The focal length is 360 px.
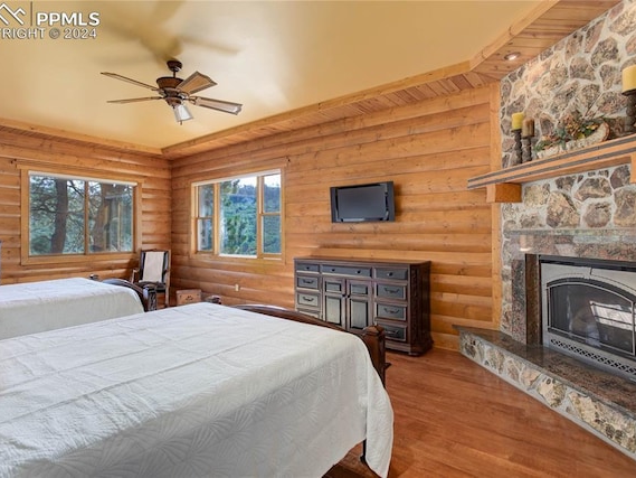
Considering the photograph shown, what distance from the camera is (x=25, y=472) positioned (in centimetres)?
80

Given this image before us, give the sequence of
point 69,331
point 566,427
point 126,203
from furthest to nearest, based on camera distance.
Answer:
point 126,203 > point 566,427 > point 69,331

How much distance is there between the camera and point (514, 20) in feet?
8.54

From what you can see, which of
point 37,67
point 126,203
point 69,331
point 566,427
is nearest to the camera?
point 69,331

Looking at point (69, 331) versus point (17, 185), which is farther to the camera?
point (17, 185)

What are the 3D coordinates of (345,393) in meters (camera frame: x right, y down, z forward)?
(0.12, 0.69, 1.60)

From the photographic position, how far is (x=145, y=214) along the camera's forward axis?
6541 mm

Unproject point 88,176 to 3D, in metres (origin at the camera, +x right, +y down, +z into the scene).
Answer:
(-3.68, -1.01, 5.75)

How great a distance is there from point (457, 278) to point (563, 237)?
1.20 m

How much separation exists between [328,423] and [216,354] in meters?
0.54

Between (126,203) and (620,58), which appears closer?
(620,58)

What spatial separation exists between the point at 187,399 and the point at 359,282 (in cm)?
292

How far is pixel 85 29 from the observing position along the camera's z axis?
8.69 ft

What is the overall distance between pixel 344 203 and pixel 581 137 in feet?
8.25

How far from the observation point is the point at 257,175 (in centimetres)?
558

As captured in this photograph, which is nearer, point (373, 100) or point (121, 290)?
point (121, 290)

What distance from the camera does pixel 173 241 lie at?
22.7 feet

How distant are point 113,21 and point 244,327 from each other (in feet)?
7.76

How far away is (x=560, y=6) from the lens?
2.34 metres

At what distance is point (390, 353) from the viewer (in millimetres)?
3732

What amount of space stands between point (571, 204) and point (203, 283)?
5.49m

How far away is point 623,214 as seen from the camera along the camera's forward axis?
92.6 inches

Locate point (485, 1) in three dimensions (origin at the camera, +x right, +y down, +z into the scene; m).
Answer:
(1.12, -1.58, 2.39)
